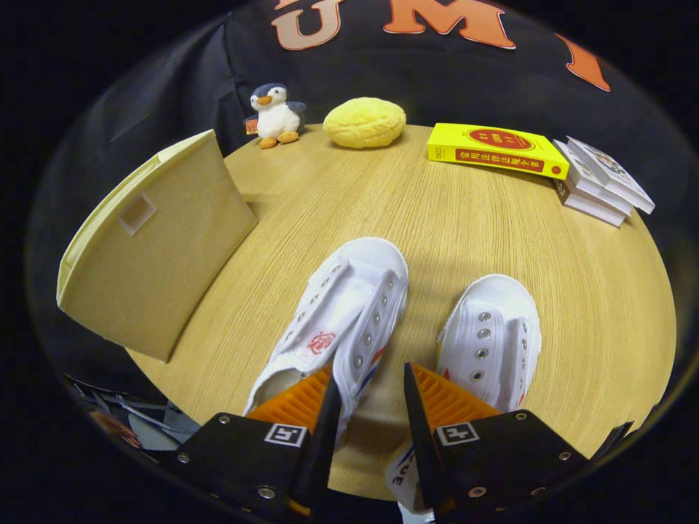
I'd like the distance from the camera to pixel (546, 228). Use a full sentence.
Pixel (546, 228) sits 24.4 centimeters from the camera.
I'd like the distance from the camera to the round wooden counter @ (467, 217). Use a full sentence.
The round wooden counter @ (467, 217) sits 27.7 centimeters from the camera.
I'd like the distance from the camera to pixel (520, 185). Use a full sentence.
Pixel (520, 185) sits 30.8 centimeters from the camera.
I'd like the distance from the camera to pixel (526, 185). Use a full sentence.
Pixel (526, 185) sits 30.7 centimeters from the camera.
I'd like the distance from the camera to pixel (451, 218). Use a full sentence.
Pixel (451, 218) sits 28.0 centimeters from the camera.
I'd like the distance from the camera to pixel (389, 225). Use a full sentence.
Pixel (389, 225) sits 28.9 centimeters from the camera.
